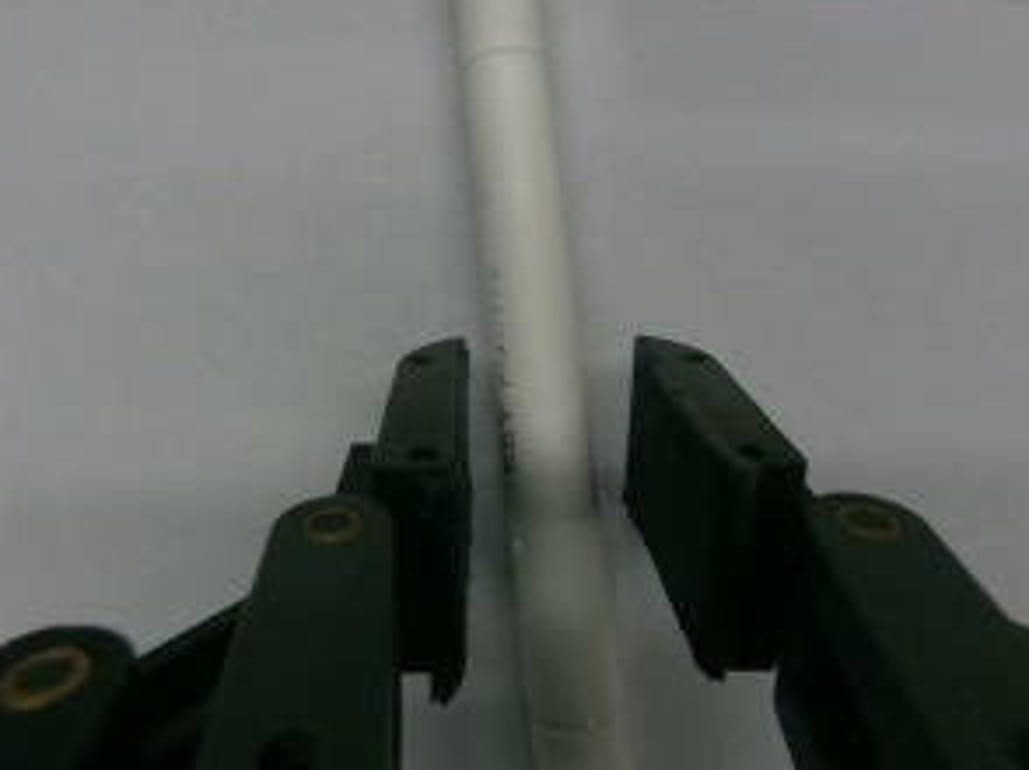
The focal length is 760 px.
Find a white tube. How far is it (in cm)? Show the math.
Location: (558, 565)
Opposite edges: (493, 354), (577, 345)
Size in the image = √((577 - 493)² + (354 - 345)²) = 84 px
Actual size ≈ 1.0 cm
Depth = focal length · actual size / size in the image = 760 · 1.0 / 84 = 9.0 cm
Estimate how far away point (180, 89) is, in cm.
12.1
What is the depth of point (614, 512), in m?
0.096
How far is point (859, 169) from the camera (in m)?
0.113
